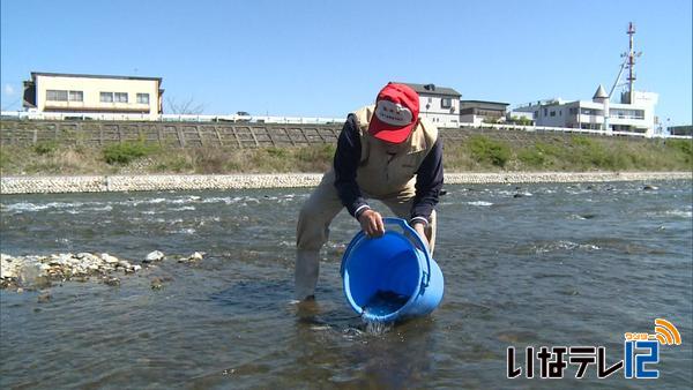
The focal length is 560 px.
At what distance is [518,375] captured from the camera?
3.09 m

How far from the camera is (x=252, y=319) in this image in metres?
4.17

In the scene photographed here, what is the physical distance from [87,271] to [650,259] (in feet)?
21.6

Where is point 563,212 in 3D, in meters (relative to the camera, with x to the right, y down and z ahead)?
(5.64, 0.47, 14.51)

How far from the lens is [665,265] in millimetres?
6391

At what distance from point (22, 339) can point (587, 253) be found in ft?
21.1

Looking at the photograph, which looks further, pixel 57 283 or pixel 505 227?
pixel 505 227

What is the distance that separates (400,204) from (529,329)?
139 centimetres

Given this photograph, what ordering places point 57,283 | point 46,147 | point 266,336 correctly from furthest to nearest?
point 46,147
point 57,283
point 266,336

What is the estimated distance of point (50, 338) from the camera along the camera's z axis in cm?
369

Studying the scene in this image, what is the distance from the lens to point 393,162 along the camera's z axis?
4.13 m

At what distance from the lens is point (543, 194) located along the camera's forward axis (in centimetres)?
2348

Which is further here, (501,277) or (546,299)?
(501,277)

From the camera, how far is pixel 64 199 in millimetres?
21094

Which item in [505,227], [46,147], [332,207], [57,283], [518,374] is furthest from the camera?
[46,147]

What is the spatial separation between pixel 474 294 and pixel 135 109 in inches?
1926

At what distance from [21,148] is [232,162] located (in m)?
11.6

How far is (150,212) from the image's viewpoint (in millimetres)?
14906

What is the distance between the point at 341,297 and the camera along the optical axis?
4879 mm

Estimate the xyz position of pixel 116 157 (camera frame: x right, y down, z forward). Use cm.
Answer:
(-1331, -217, 3219)

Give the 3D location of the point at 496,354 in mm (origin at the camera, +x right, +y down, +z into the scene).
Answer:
(912, 975, 3396)

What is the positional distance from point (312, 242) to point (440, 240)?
15.0ft
